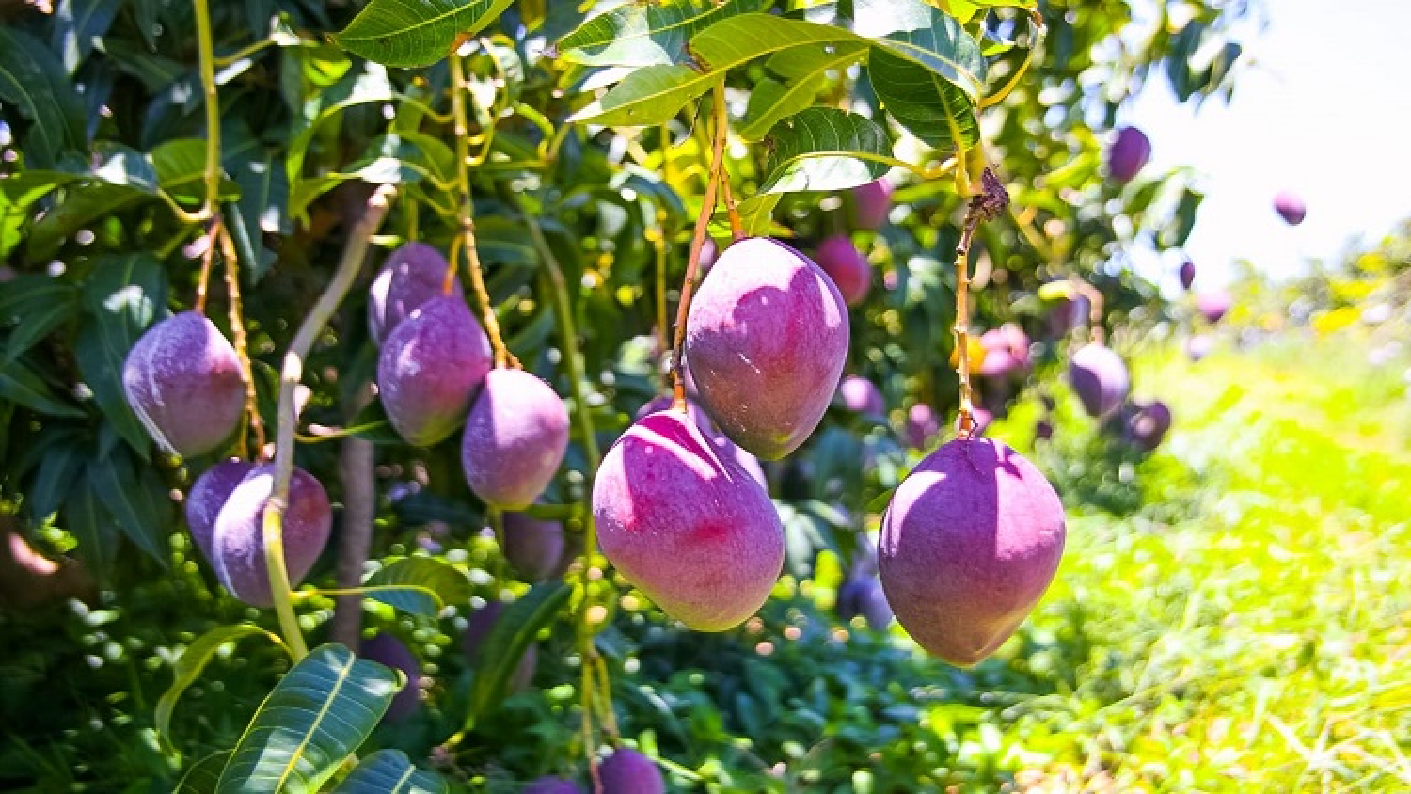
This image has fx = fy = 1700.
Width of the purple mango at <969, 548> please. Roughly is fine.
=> Something like 9 cm.
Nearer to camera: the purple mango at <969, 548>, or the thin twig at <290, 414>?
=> It's the purple mango.
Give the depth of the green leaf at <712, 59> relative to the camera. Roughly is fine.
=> Its depth is about 80 cm.
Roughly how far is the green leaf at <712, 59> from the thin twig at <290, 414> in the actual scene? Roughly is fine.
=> About 48 cm, straight-line.
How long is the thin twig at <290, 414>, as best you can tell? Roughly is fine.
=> It's 34 cm long.
